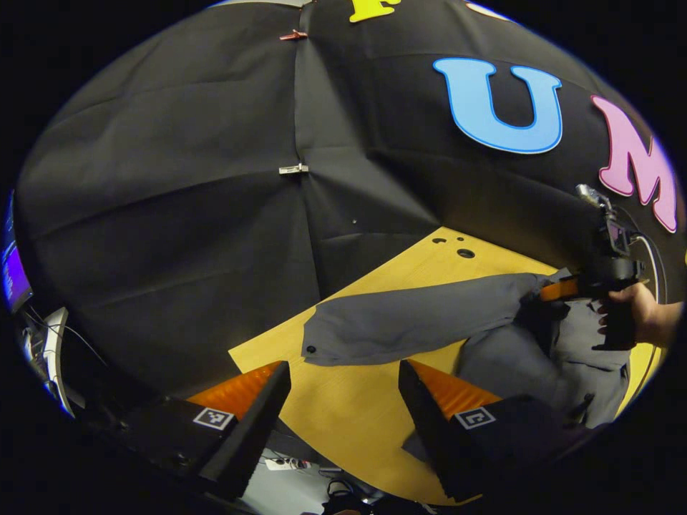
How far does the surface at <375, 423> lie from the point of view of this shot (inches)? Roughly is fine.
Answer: 9 inches.
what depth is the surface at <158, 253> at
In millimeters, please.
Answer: 515 millimeters.
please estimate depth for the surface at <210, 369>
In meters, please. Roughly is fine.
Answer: 0.71 meters.
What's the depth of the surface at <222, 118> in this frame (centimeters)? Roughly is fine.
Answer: 49 centimeters.
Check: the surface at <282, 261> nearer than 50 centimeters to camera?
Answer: Nope.
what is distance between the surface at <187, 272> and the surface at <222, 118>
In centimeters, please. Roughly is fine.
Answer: 54 centimeters.
